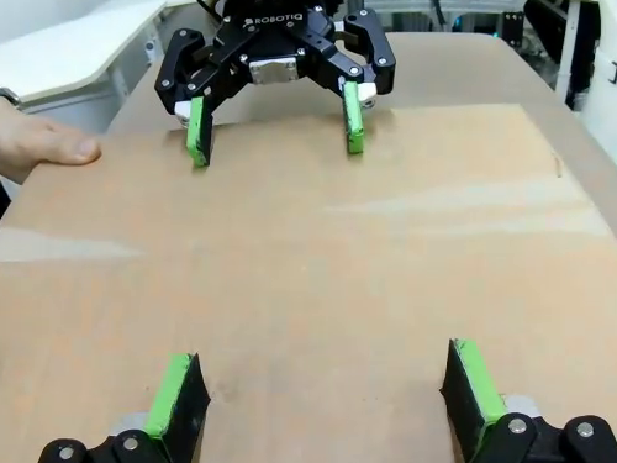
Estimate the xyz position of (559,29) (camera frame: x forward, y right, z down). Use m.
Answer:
(1.788, 1.233, -0.973)

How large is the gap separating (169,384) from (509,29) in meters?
1.770

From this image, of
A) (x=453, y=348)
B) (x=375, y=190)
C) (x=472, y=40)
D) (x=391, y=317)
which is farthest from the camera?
(x=472, y=40)

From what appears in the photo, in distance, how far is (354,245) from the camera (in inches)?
8.01

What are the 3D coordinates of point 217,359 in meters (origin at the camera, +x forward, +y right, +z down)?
(0.162, -0.034, 0.049)

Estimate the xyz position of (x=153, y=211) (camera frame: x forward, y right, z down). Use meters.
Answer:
(0.231, -0.083, -0.011)

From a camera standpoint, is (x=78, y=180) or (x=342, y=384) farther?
(x=78, y=180)

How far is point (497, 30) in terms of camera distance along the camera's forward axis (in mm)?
1495

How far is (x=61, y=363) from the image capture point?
161 millimetres

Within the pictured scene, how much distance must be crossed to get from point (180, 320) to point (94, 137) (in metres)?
0.173

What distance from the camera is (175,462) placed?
0.106 metres

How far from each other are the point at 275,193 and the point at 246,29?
0.404ft

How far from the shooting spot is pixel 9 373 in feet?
0.511

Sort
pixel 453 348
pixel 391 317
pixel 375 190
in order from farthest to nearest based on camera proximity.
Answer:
pixel 375 190, pixel 391 317, pixel 453 348

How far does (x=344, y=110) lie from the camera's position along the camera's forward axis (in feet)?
0.830

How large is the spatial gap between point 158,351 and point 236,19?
0.732 feet

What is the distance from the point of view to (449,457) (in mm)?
129

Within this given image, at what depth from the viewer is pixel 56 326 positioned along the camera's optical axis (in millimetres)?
176

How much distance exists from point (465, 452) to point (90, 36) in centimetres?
111.7

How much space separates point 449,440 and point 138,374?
0.380 feet

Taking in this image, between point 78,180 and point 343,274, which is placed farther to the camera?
point 78,180

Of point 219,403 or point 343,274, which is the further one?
point 343,274

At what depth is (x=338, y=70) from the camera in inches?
10.15
